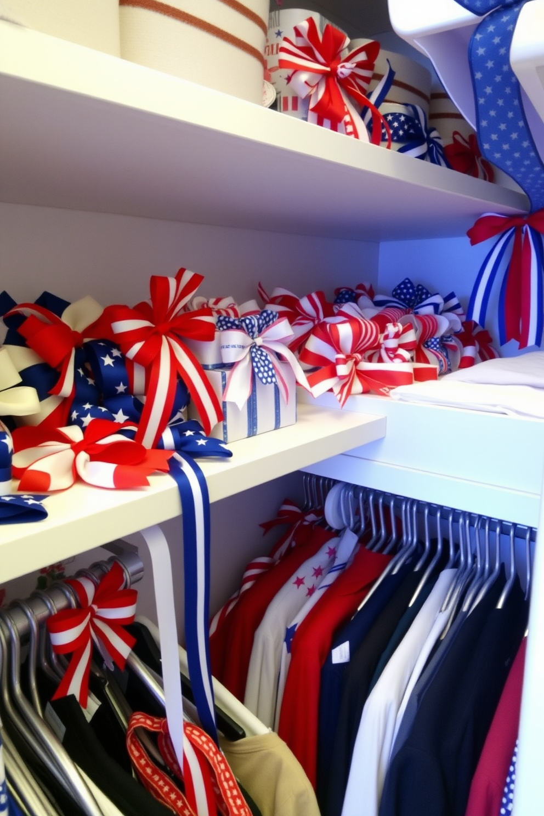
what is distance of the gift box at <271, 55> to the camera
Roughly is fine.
1.4 m.
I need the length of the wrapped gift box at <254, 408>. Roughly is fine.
0.2 m.
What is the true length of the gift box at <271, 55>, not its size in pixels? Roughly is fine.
0.2 m.
